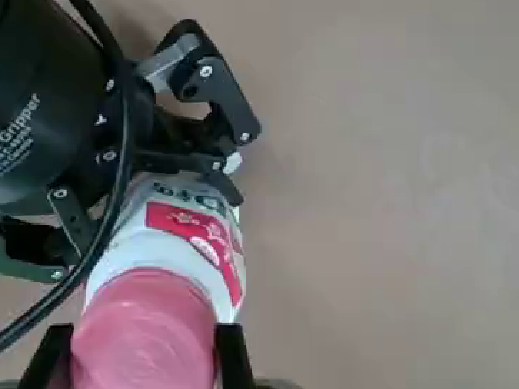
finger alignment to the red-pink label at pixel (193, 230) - Right: 1.3 cm, up: 2.3 cm.
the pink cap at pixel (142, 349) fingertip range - 1.6 cm.
